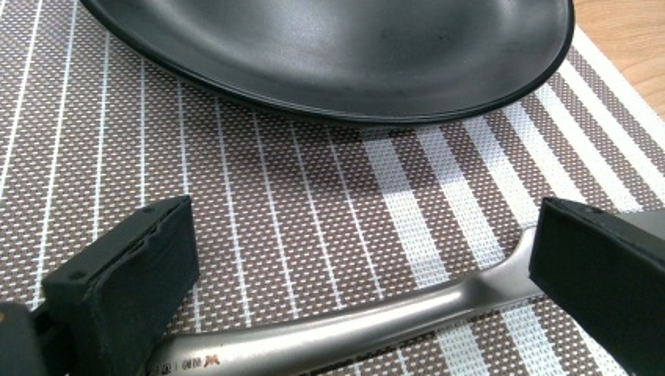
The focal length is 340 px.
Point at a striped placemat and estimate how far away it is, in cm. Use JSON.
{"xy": [350, 215], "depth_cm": 11.2}
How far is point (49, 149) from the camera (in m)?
0.108
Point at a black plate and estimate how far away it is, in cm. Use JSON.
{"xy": [363, 61], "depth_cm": 13.9}
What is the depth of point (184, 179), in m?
0.110
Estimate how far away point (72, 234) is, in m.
0.096
